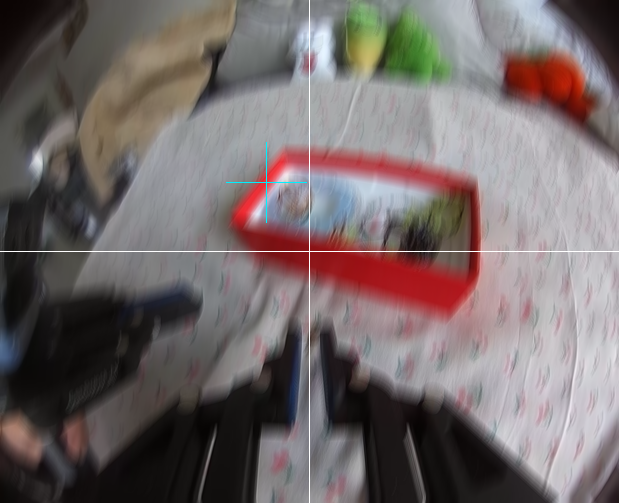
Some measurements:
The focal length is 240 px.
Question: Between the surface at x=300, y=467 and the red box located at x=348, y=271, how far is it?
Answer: Roughly 13.9 cm.

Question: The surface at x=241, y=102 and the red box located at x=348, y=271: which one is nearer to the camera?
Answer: The red box located at x=348, y=271.

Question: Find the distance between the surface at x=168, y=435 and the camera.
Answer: Roughly 5.0 cm.

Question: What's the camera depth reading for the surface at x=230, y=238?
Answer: Roughly 22.9 cm.

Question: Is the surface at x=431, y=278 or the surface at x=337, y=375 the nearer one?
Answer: The surface at x=337, y=375.

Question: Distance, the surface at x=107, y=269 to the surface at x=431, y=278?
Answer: Roughly 42.1 cm.

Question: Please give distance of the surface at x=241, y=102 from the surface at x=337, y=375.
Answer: Roughly 51.5 cm.

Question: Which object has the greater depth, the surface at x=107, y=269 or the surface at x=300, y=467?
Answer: The surface at x=107, y=269.

